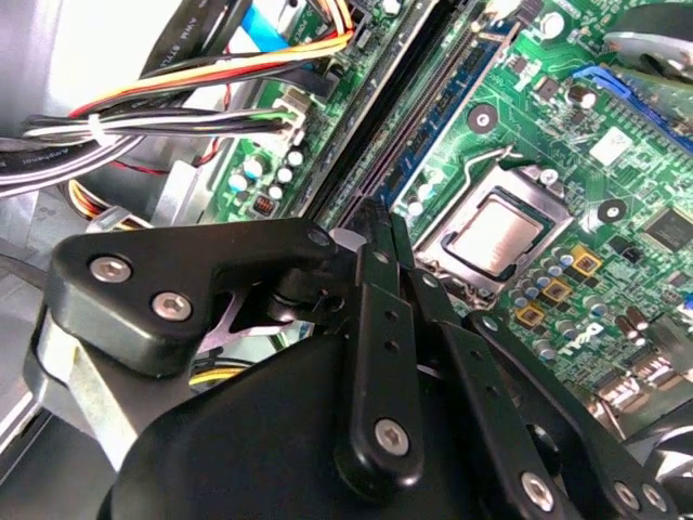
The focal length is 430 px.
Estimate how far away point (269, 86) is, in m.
0.17
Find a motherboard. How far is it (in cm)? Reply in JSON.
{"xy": [531, 156], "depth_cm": 17.9}
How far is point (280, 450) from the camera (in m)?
0.06
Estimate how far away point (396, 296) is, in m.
0.11
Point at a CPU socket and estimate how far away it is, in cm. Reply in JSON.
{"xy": [489, 235], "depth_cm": 19.4}
